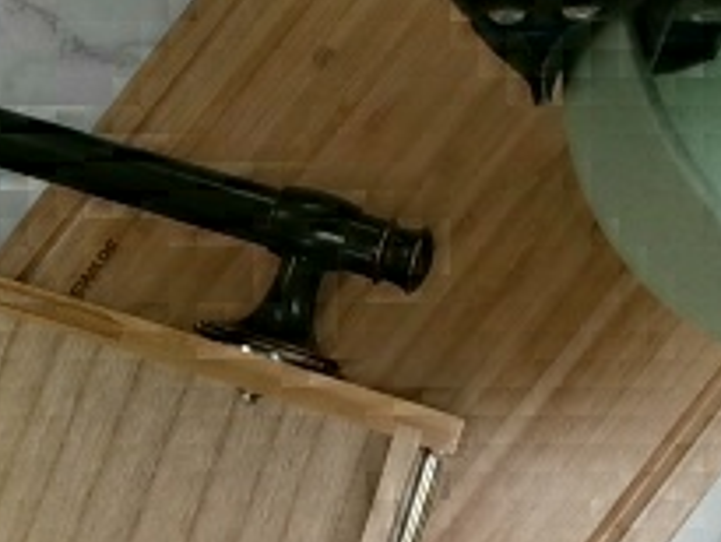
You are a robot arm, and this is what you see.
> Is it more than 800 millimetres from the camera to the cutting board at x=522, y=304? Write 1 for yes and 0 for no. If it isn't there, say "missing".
0
